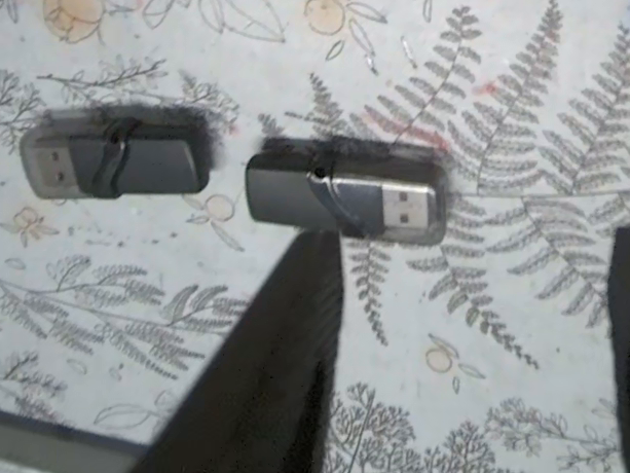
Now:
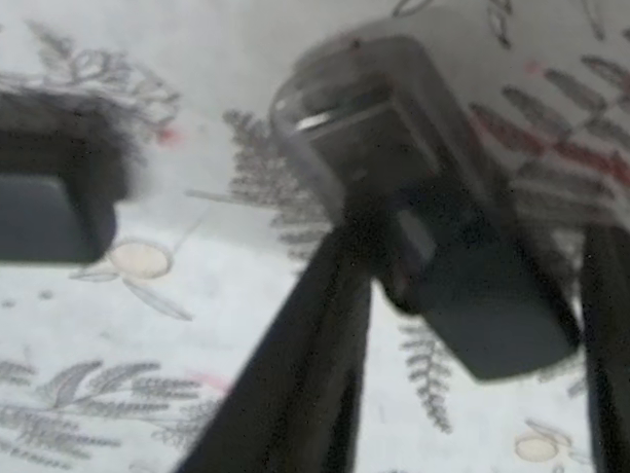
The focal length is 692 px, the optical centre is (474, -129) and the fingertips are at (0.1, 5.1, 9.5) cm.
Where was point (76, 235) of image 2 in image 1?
[191, 174]
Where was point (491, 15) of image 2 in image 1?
[366, 58]
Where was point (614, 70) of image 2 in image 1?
[424, 84]
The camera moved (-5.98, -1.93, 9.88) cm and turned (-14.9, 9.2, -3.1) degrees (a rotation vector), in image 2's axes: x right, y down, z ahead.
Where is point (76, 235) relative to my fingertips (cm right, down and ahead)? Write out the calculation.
Match in image 1: (191, 174)
Lens distortion: small
Without the rotation = (191, 174) rotated by (14.9, -9.2, 3.1) degrees = (67, -25)
Disparity in y = -25 - 235 = -260 px
Pixels from centre = -25 - (-129) = 104 px
Depth = (focal length * move down - pixels from centre * move ahead) / disparity = (692 * (-1.93) - 104 * 9.88) / (-260) = (-1335.56 - 1027.52) / (-260) = -2363.08 / (-260) = 9.1 cm
Right of the camera: about -5.3 cm
Down from the camera: about 4.5 cm
Offset = (right, down, depth) - fingertips = (-5.3, 4.5, 9.1) - (0.1, 5.1, 9.5) = (-5.4, -0.6, -0.4) cm
If I closed now, would that point be between the fingertips? no
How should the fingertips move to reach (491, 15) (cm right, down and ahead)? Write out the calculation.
Match in image 1: (366, 58)
Lens distortion: small
Without the rotation = (366, 58) rotated by (14.9, -9.2, 3.1) degrees = (248, -132)
Disparity in x = 248 - 491 = -243 px
Pixels from centre = 248 - 474 = -226 px
Depth = (focal length * move right - pixels from centre * move ahead) / disparity = (692 * (-5.98) - (-226) * 9.88) / (-243) = (-4138.16 - (-2232.88)) / (-243) = -1905.28 / (-243) = 7.8 cm
Right of the camera = (x - centre x) * depth / focal length = (491 - 474) * 7.8 / 692 = 0.2 cm
Down from the camera = (y - centre y) * depth / focal length = (15 - (-129)) * 7.8 / 692 = 1.6 cm
Offset = (right, down, depth) - fingertips = (0.2, 1.6, 7.8) - (0.1, 5.1, 9.5) = (0.1, -3.5, -1.7) cm
If I closed now, would that point be between the fingertips? no
